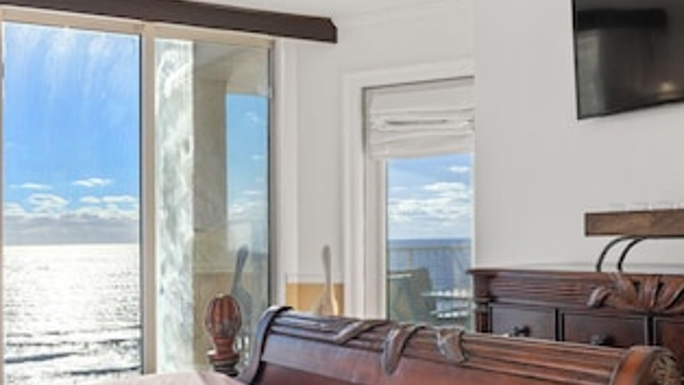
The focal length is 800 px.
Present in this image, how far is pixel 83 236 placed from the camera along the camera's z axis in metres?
4.48

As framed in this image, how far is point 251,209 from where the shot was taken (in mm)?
5143

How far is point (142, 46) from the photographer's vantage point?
469cm

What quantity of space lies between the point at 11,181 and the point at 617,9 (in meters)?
3.09

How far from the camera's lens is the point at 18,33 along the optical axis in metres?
4.35

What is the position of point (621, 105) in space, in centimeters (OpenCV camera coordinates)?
(104, -32, 314)

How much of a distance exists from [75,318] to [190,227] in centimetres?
89

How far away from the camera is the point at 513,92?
374 centimetres

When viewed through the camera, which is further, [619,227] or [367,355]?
[619,227]

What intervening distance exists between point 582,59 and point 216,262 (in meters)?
2.59

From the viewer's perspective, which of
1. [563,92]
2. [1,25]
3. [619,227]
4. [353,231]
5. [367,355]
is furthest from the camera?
[353,231]

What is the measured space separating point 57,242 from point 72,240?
0.09 metres

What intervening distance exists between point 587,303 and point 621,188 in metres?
0.91

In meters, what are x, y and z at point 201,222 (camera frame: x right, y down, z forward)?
(-0.88, 0.19, 4.93)

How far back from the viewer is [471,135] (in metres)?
4.67

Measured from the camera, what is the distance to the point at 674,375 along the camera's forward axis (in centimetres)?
138

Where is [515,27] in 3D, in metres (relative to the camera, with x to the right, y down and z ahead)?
(0.76, -0.73, 3.74)

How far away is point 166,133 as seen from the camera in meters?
4.81

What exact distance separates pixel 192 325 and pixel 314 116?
1.53 metres

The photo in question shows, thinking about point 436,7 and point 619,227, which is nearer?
point 619,227

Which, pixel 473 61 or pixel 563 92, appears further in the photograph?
pixel 473 61

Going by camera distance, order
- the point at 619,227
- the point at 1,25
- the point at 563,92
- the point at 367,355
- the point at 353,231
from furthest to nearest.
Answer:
the point at 353,231
the point at 1,25
the point at 563,92
the point at 619,227
the point at 367,355

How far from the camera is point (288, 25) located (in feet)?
16.5
